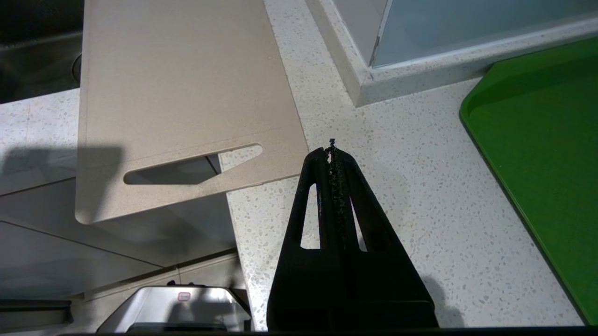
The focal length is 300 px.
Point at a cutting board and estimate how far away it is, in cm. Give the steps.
Location: (182, 88)
Opposite edges: (79, 112), (297, 112)
Size in pixels = 297 - 79 = 218 px
Physical size ≈ 24.1 cm
Depth = focal length × physical size / size in pixels = 300 × 24.1 / 218 = 33.2 cm
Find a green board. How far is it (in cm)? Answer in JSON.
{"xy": [542, 126], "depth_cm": 34.1}
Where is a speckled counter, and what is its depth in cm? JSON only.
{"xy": [420, 196], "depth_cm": 30.8}
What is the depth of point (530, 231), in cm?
28.9
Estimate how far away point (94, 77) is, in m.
0.344
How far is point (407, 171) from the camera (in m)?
0.320
